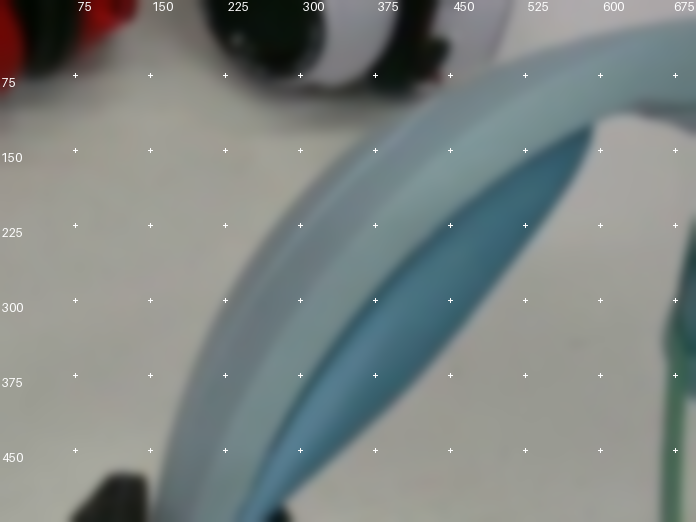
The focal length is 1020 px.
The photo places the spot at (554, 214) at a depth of 492 mm.
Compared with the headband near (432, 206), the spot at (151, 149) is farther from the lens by 327 mm.
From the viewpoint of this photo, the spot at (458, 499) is 405 mm away.
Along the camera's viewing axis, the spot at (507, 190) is 122 mm out.
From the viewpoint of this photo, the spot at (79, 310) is 396 mm away.
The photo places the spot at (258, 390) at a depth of 108 mm.
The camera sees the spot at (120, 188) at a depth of 429 mm.
